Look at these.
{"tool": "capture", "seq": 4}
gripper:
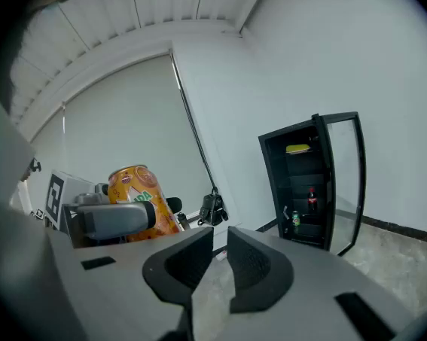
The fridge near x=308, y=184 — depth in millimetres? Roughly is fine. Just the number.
739
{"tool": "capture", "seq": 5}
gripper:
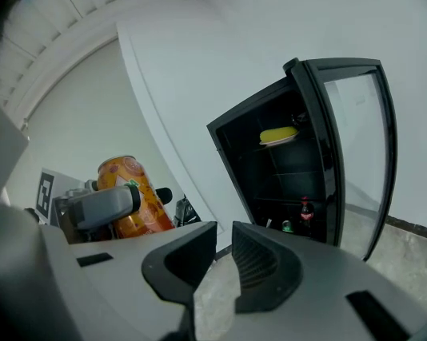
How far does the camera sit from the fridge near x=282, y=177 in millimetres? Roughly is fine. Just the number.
637
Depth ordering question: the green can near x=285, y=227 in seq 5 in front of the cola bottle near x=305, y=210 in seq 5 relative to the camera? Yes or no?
no
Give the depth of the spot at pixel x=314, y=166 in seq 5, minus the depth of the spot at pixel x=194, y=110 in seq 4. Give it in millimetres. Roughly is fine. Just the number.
-572
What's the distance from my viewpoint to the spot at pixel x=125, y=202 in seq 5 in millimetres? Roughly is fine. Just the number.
94
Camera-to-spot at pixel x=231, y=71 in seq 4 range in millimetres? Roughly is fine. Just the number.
1032
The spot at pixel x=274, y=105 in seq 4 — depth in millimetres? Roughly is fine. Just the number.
1124
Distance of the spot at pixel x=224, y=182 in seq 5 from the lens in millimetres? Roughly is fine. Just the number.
926
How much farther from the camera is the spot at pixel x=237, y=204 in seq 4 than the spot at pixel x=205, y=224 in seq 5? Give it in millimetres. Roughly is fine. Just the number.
1023
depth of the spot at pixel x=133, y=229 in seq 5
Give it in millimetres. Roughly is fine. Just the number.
112
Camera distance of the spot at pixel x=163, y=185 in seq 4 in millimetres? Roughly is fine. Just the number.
1229
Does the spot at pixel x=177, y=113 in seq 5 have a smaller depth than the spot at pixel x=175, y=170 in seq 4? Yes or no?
yes
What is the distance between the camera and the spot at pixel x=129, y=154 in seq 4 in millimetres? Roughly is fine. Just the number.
1149
